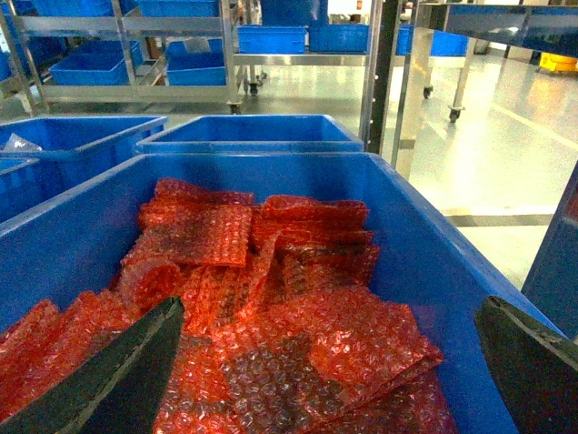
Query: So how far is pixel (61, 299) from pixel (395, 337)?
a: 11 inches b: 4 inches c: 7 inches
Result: a
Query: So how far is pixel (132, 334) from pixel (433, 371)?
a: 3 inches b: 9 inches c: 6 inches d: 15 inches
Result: b
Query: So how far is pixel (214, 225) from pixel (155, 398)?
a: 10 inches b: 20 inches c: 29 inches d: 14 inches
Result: d
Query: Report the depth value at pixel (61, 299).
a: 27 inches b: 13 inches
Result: b
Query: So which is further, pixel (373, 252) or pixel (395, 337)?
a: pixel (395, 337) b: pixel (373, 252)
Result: b
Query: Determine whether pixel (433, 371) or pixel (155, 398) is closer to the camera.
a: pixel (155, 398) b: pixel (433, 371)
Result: a
